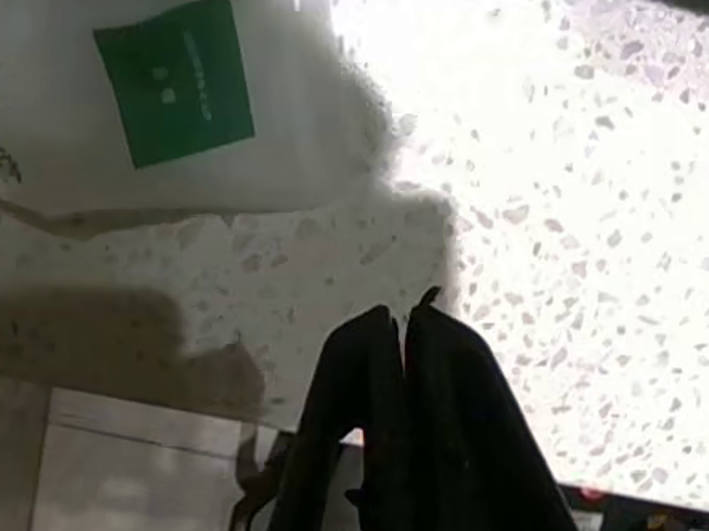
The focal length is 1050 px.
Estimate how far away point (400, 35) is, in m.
0.226
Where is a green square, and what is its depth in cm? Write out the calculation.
Pixel: (168, 56)
Opposite edges: (160, 15), (201, 151)
Size in pixels = √((201 - 160)² + (151 - 15)²) = 142 px
Physical size ≈ 2.7 cm
Depth = focal length · physical size / size in pixels = 1050 · 2.7 / 142 = 20.0 cm
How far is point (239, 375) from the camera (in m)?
0.251
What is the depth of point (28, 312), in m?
0.244
